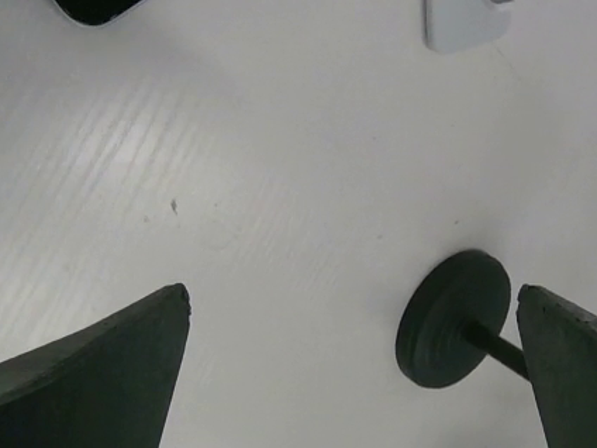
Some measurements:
In the depth comparison of the spot at pixel <4, 390> and the spot at pixel <92, 189>, the closer one is the spot at pixel <4, 390>.
From where the picture was taken, the spot at pixel <344, 73> is about 280 millimetres away.
The camera sees the spot at pixel <482, 203> at a depth of 385 millimetres.
As for the spot at pixel <531, 171> and the spot at pixel <158, 437>, the farther away is the spot at pixel <531, 171>.
Seen from the camera, the spot at pixel <169, 330> lies at a depth of 139 millimetres.
